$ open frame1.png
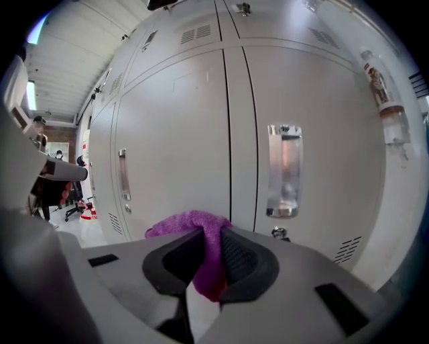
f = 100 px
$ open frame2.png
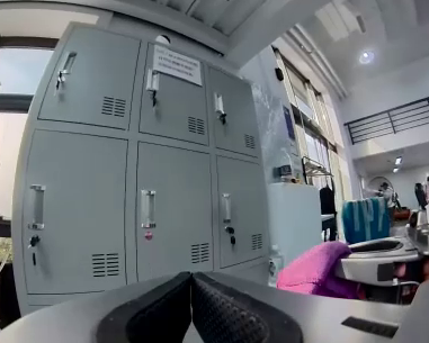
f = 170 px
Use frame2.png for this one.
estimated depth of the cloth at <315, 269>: 14.9 cm
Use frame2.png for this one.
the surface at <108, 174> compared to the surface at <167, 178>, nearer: The surface at <108, 174>
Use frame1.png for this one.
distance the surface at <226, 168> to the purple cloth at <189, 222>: 7.5 cm
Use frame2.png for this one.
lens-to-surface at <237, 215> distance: 63.7 cm
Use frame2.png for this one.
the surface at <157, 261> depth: 40.8 cm
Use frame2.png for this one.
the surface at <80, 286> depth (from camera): 27.0 cm
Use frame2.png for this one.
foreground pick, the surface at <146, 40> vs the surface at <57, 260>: The surface at <57, 260>
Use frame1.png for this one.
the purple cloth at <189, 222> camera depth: 10.6 cm
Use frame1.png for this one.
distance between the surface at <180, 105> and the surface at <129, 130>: 12.3 cm
